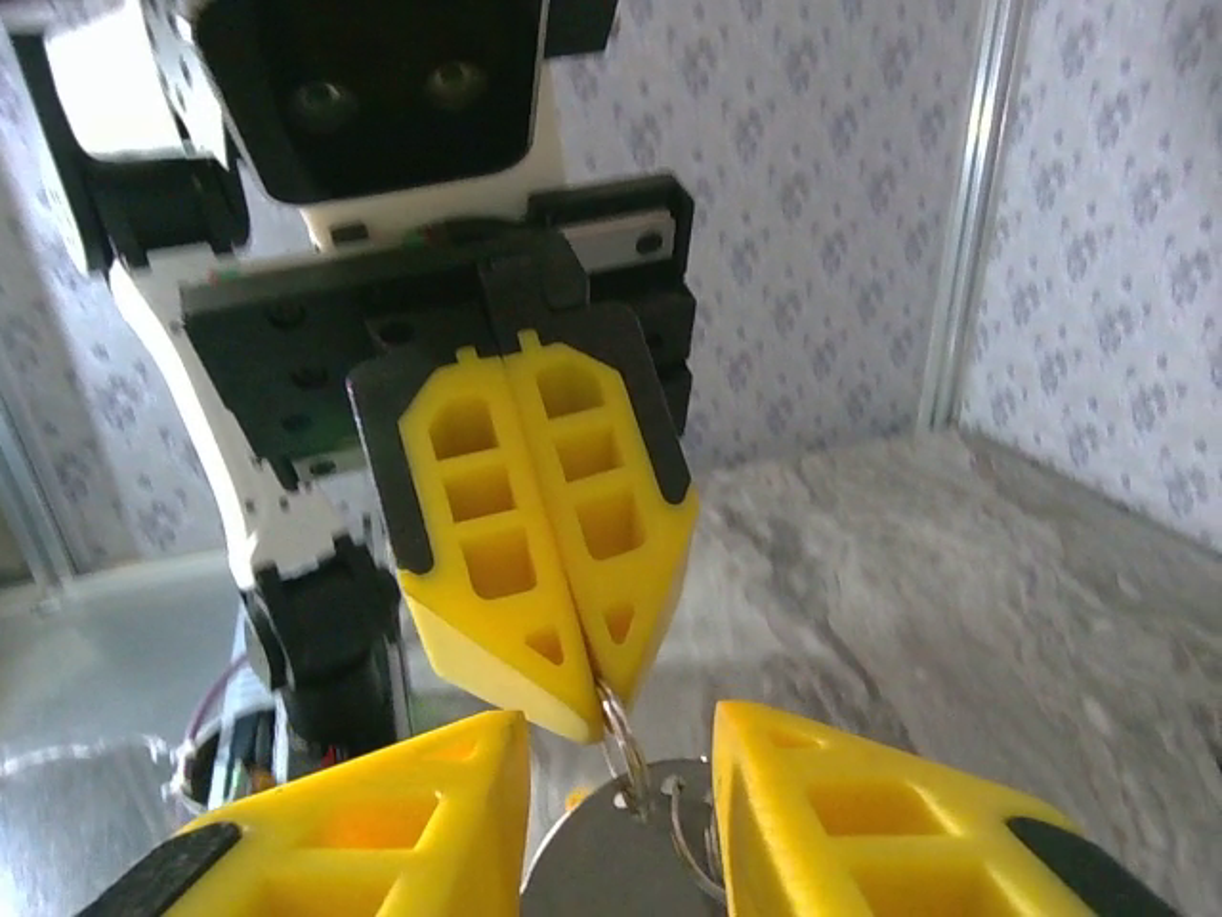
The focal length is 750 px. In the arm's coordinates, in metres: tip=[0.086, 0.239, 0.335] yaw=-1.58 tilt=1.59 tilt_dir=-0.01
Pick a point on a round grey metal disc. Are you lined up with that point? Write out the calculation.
Round grey metal disc: at (621, 860)
Spot straight below the gripper: (629, 889)
Gap right in the image ≈ -0.001 m
Gap up in the image ≈ 0.004 m
Image right, in the arm's axes = (cos(yaw), sin(yaw)) = (cos(-1.58), sin(-1.58)) = (-0.009, -1.000)
Image up, in the arm's axes = (-sin(yaw), cos(yaw)) = (1.000, -0.009)
Move = gap right × image right + gap up × image up = -0.001 × (-0.009, -1.000) + 0.004 × (1.000, -0.009) = (0.004, 0.001) m
Goal = tip + move = (0.086, 0.239) + (0.004, 0.001) = (0.090, 0.240) m
Distance to move = √(0.004² + 0.001²) = 0.004 m
Lined up (within 0.02 m)? 0.004 < 0.02, so yes
